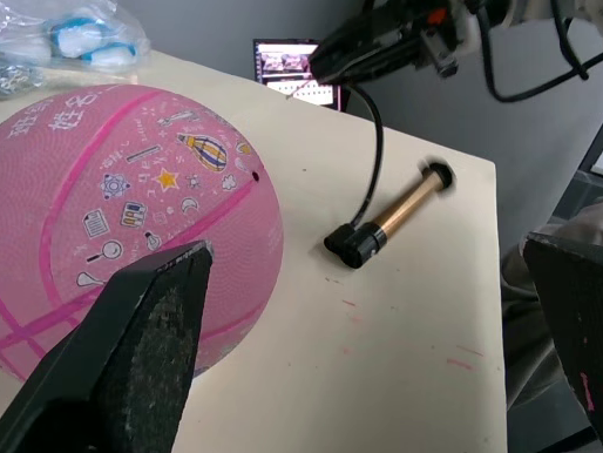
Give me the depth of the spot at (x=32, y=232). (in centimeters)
18.0 cm
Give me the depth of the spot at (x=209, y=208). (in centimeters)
20.6 cm
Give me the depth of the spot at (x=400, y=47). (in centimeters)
29.0 cm
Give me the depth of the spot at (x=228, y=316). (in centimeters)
22.0 cm
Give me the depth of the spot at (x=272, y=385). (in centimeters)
31.8 cm
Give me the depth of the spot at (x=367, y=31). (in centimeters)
28.8 cm
